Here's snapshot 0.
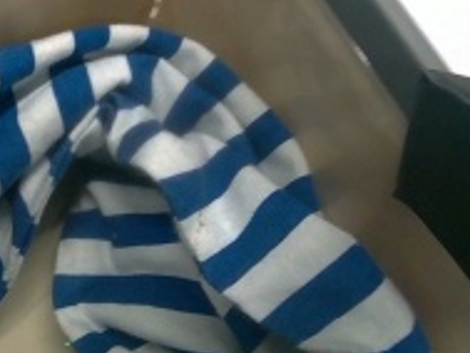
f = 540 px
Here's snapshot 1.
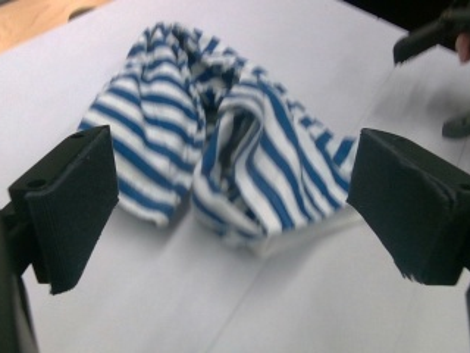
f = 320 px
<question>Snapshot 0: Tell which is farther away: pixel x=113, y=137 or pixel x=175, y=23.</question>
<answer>Pixel x=175, y=23.</answer>
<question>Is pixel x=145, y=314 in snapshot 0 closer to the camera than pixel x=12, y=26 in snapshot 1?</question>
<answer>Yes.</answer>
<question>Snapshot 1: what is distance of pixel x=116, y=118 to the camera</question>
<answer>~8.7 inches.</answer>
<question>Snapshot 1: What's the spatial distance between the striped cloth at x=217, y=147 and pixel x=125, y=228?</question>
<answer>~3.3 inches.</answer>
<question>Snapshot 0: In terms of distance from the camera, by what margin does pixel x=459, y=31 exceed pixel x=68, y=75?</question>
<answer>~3.9 inches.</answer>
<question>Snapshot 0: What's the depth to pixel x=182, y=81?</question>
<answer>~5.2 inches.</answer>
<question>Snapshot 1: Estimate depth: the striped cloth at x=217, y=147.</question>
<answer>~8.1 inches.</answer>
